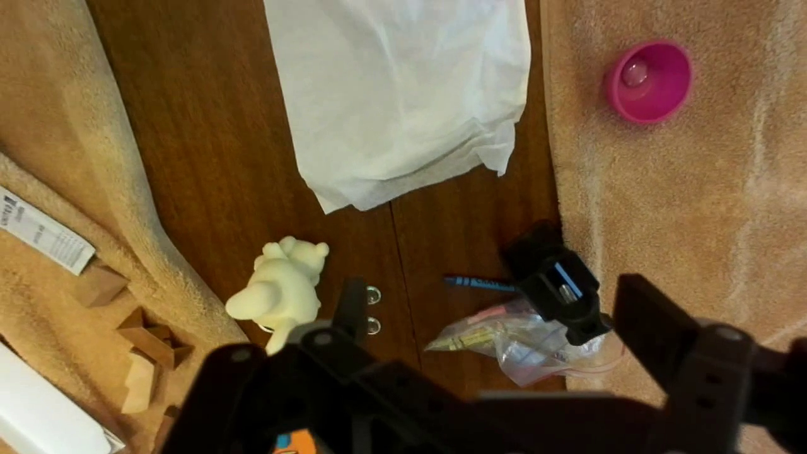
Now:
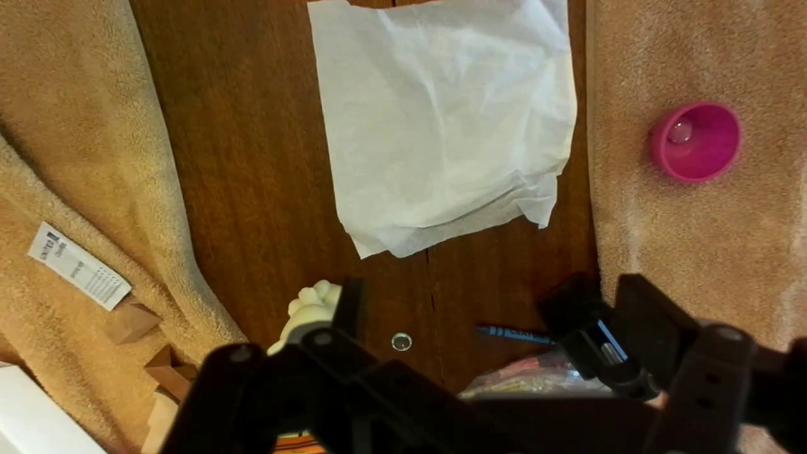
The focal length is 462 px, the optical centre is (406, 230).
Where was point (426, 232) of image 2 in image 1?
[388, 185]
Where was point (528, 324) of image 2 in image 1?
[493, 273]
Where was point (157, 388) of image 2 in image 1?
[132, 350]
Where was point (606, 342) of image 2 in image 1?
[564, 283]
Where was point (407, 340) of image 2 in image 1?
[376, 293]
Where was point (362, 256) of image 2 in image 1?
[326, 211]
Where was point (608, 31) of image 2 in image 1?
out of view
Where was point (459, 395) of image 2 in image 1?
[429, 344]
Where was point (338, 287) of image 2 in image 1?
[304, 244]
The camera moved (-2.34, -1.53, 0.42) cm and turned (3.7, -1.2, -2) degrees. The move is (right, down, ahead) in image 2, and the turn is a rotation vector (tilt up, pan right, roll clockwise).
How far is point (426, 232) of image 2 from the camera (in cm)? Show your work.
In image 1: (388, 185)
Lens distortion: small
With the camera's turn undone = (388, 185) rotated by (-3.7, 1.2, 2) degrees = (399, 215)
Shift in x = 399 − 426 = -27 px
Pixels from centre = 399 − 406 = -7 px
Depth = (focal length × move right − pixels from centre × move ahead) ÷ shift = (462 × (-2.34) − (-7) × 0.42) ÷ (-27) = (-1081.08 − (-2.94)) ÷ (-27) = -1078.14 ÷ (-27) = 39.9 cm
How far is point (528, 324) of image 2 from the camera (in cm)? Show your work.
In image 1: (493, 273)
Lens distortion: small
With the camera's turn undone = (493, 273) rotated by (-3.7, 1.2, 2) degrees = (502, 307)
Shift in x = 502 − 528 = -26 px
Pixels from centre = 502 − 406 = 96 px
Depth = (focal length × move right − pixels from centre × move ahead) ÷ shift = (462 × (-2.34) − 96 × 0.42) ÷ (-26) = (-1081.08 − 40.32) ÷ (-26) = -1121.4 ÷ (-26) = 43.1 cm
